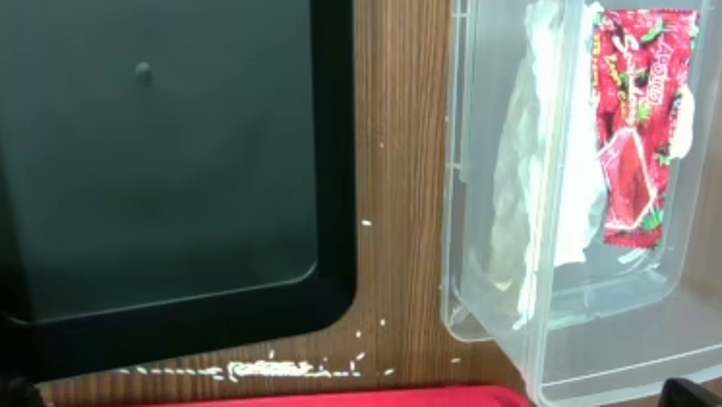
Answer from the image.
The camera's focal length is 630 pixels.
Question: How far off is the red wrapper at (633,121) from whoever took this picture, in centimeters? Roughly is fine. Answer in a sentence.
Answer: The red wrapper at (633,121) has a depth from the camera of 34 centimeters.

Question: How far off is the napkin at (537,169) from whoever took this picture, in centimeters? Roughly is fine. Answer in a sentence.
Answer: The napkin at (537,169) has a depth from the camera of 29 centimeters.

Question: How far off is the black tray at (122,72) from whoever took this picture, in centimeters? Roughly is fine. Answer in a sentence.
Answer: The black tray at (122,72) has a depth from the camera of 29 centimeters.

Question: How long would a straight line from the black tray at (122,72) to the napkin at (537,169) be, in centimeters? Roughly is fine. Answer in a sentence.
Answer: Measured point to point, the black tray at (122,72) and the napkin at (537,169) are 20 centimeters apart.

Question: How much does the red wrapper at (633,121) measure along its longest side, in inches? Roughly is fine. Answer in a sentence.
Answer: Measured along its longest side, the red wrapper at (633,121) is about 5 inches.

